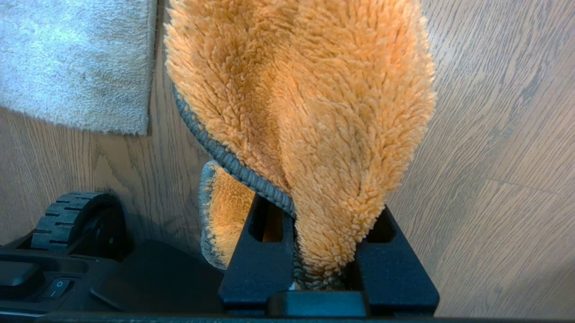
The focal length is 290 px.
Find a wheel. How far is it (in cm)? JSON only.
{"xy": [77, 207], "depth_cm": 41.1}
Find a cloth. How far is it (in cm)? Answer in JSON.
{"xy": [77, 43], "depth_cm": 37.4}
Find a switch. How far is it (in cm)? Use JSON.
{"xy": [56, 288], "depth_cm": 35.5}
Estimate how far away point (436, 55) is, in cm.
39.3
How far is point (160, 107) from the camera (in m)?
0.44
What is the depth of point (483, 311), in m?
0.58
